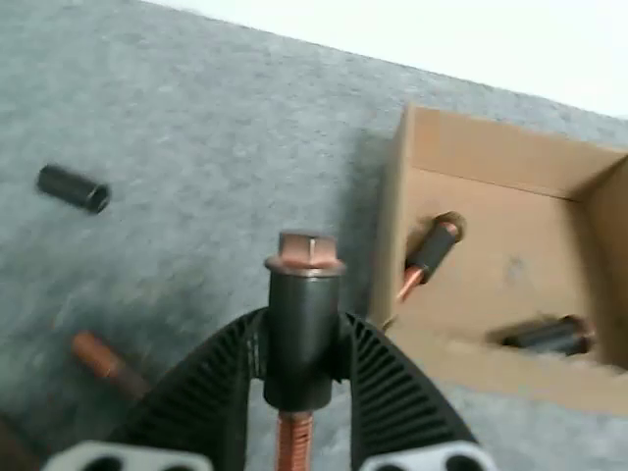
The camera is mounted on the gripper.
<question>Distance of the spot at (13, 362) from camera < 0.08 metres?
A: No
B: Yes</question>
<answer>A: No</answer>
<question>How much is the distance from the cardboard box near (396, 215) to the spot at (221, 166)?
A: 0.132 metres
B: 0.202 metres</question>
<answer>A: 0.132 metres</answer>
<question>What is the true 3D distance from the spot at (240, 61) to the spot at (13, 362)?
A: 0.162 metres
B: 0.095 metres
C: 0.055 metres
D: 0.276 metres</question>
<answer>D: 0.276 metres</answer>
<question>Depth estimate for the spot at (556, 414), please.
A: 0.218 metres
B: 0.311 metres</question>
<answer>A: 0.218 metres</answer>
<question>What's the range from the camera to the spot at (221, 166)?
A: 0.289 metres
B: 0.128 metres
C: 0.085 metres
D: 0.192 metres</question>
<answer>A: 0.289 metres</answer>
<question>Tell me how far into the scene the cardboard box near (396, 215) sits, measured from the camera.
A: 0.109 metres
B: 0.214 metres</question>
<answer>B: 0.214 metres</answer>
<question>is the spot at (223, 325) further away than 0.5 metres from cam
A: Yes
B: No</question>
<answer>B: No</answer>
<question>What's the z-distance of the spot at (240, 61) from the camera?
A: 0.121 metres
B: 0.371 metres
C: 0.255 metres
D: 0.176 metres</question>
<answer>B: 0.371 metres</answer>
